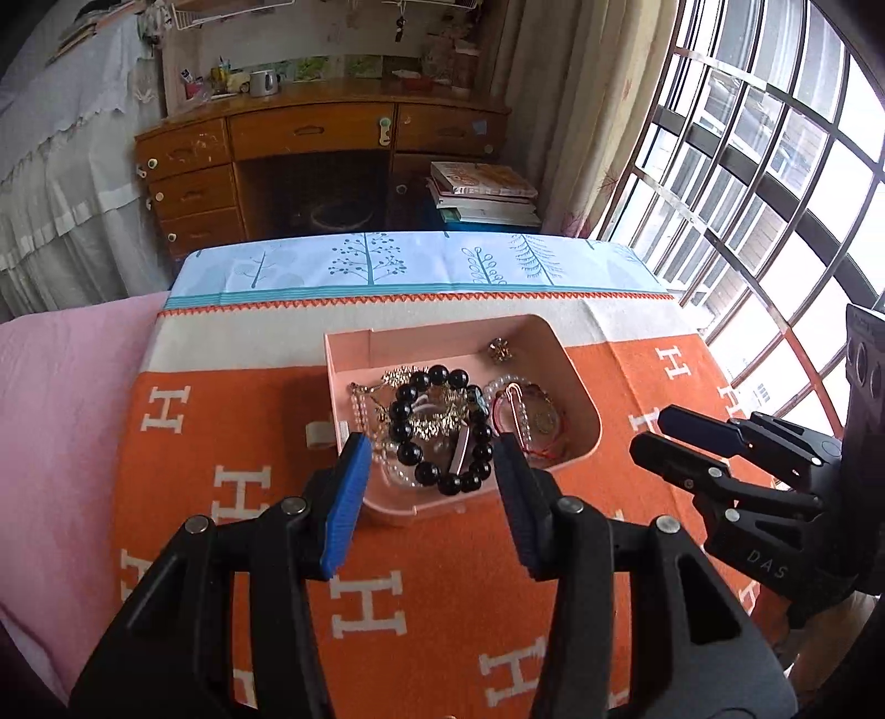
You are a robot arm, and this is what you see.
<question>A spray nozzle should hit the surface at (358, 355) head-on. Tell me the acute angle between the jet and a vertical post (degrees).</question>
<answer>88°</answer>
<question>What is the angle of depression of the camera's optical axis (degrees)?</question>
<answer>52°</answer>
